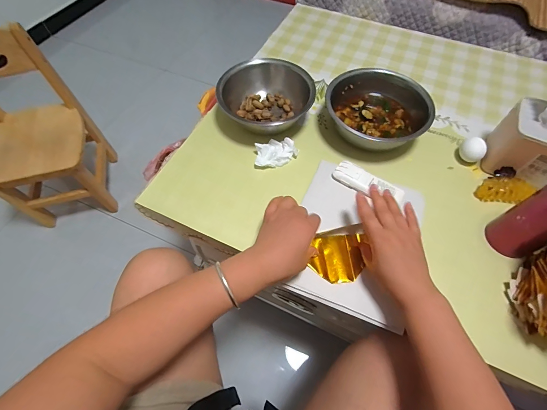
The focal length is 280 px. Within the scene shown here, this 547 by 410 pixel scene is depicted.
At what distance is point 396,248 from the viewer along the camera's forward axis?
37.8cm

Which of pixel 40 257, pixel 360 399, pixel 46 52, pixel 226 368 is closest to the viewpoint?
pixel 360 399

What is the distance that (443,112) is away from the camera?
63.5 cm

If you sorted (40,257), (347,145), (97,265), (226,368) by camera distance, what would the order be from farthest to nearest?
(97,265), (40,257), (226,368), (347,145)

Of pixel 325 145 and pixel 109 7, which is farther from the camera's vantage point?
pixel 109 7

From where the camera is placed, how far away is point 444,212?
509 millimetres

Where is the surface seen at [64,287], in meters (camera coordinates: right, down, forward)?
(-0.825, 0.326, 1.115)

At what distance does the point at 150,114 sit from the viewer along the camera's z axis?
139.7 centimetres

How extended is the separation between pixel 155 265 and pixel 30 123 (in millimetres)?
810

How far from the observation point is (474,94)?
2.124ft

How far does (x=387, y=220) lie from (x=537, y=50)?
1156 millimetres

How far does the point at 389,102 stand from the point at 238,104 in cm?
32.7

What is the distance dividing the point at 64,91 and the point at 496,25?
59.37 inches

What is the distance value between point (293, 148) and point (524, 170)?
15.96 inches

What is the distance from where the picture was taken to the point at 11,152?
0.823 metres

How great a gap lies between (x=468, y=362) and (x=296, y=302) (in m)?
0.410

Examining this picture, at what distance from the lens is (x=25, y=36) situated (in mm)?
788

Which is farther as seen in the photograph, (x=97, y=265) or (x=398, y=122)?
(x=97, y=265)

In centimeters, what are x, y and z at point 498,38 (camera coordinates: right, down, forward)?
(81.8, -60.7, 103.0)

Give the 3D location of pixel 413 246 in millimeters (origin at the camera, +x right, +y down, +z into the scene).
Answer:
(193, 57, 388)

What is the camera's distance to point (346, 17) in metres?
0.815

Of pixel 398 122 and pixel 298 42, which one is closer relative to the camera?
pixel 398 122

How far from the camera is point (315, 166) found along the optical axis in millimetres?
560
